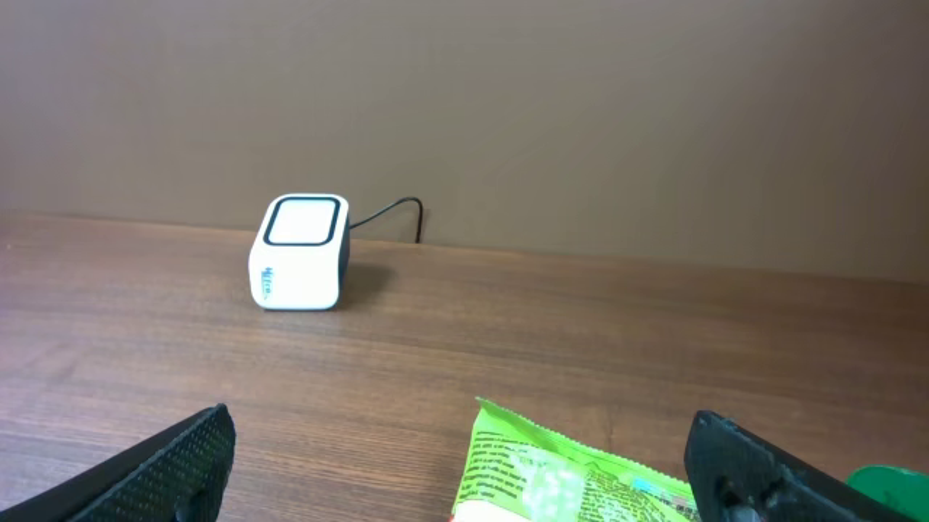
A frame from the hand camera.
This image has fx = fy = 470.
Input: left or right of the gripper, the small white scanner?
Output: left
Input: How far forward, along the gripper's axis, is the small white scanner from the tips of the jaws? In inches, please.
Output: 13.8 inches
